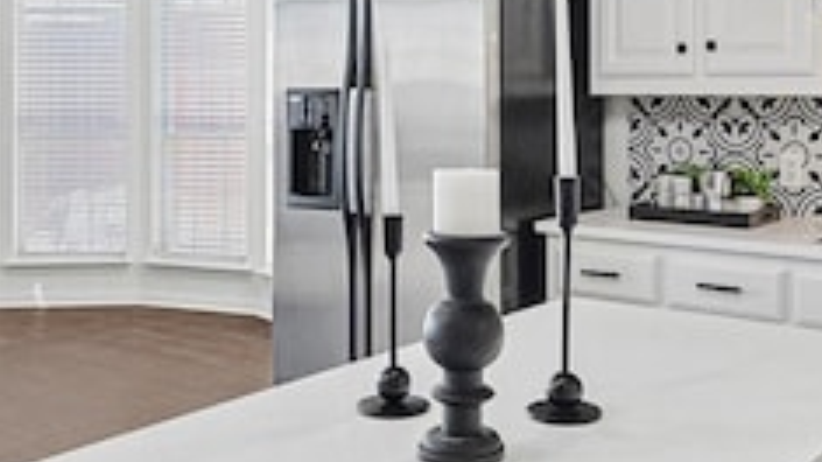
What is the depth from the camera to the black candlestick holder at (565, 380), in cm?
148.1
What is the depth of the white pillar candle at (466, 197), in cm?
131.4
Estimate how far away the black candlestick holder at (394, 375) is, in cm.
151.4
